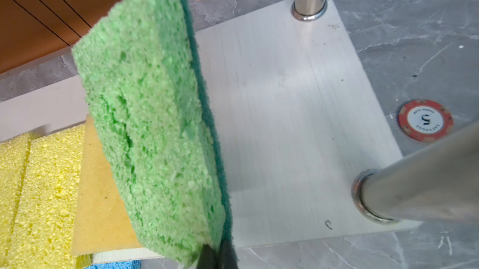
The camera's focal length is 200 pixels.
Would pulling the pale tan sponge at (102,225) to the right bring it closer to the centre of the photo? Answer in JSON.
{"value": "yes"}
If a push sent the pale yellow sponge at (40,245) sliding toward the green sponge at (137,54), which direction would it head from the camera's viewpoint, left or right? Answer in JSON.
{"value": "right"}
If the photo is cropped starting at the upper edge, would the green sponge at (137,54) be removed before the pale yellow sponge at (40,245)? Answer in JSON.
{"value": "yes"}
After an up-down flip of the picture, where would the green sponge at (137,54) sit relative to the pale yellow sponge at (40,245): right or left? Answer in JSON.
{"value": "right"}
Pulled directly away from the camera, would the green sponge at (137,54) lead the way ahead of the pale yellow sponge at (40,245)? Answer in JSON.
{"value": "no"}
